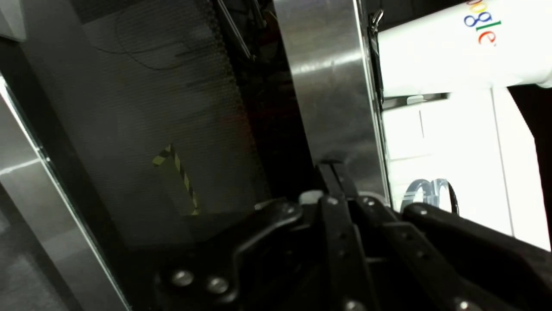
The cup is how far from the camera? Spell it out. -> Twenty-two centimetres
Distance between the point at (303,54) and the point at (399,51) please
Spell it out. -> Eleven centimetres
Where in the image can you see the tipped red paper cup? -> Tipped red paper cup not found
